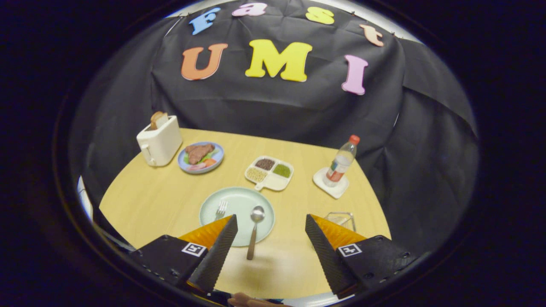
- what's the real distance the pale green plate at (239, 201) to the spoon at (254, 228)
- 10.8cm
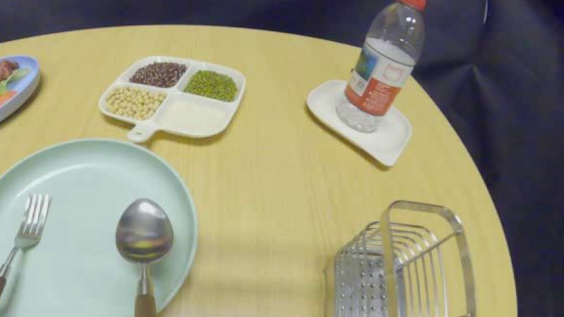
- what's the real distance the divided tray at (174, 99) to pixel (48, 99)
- 18.5cm
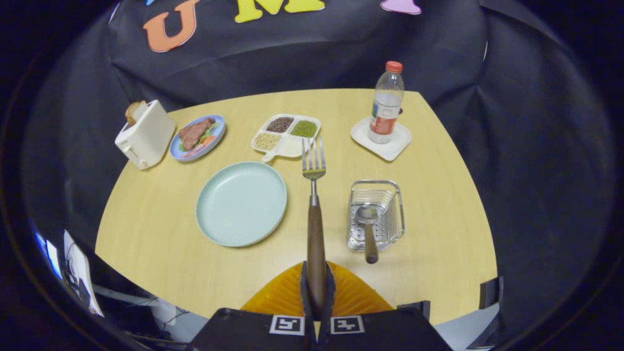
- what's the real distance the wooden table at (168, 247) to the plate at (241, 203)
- 23.2cm
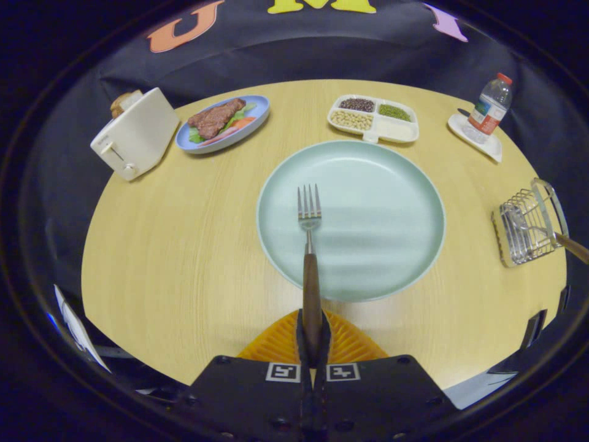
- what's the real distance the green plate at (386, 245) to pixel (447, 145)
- 27.2cm
